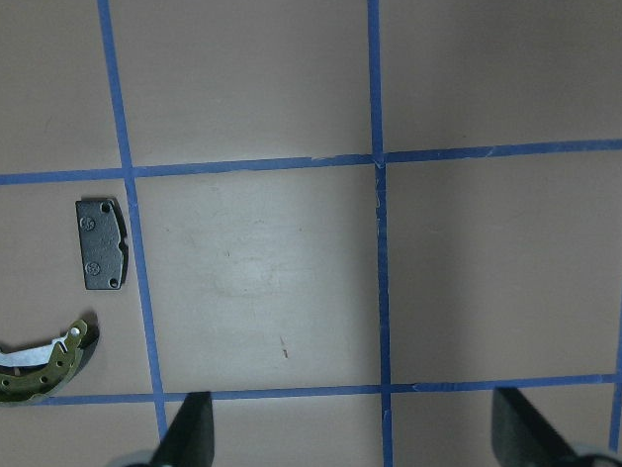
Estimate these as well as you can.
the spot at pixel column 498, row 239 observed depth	44.3 cm.
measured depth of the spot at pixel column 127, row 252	45.6 cm.
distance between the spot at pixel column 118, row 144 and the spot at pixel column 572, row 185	43.1 cm.
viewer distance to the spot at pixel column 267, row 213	44.5 cm.
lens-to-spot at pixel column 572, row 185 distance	43.1 cm.
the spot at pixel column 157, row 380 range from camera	48.5 cm.
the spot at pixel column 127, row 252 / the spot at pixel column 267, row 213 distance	14.6 cm.
